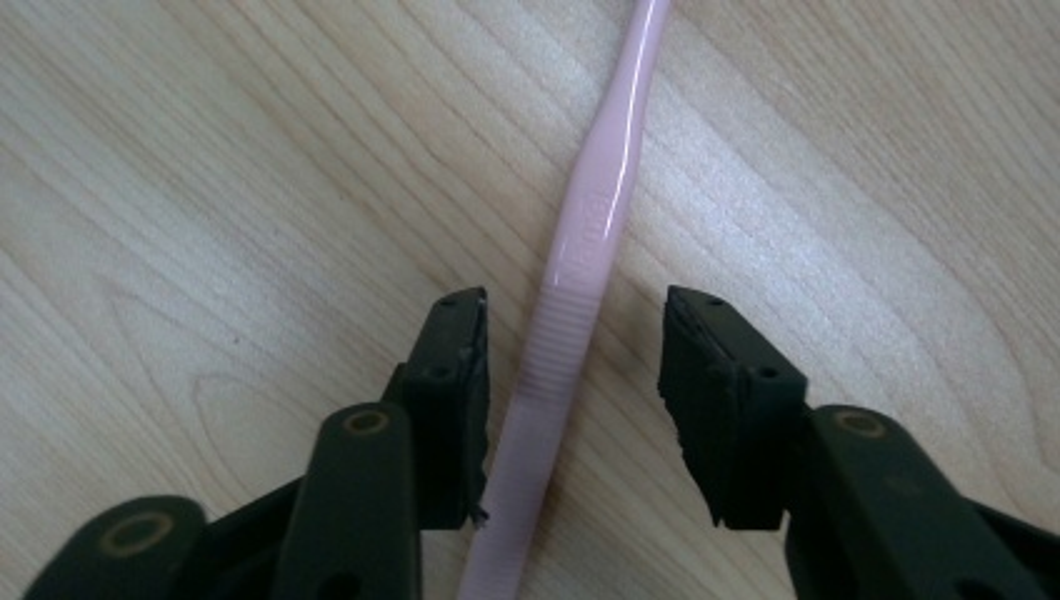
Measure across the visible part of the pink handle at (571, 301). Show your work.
Physical size ≈ 1.3 cm
Endpoints: (540, 293), (598, 309)
Apparent size = sqrt((598 - 540)^2 + (309 - 293)^2) = 60 px
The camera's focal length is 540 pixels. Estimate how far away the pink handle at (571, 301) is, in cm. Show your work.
Distance from the camera = focal length * physical size / apparent size = 540 * 1.3 / 60 = 11.7 cm
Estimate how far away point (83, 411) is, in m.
0.131
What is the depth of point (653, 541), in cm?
12.6
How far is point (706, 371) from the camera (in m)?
0.079
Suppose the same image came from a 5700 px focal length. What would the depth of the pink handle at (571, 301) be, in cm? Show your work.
Distance from the camera = focal length * physical size / apparent size = 5700 * 1.3 / 60 = 123.5 cm
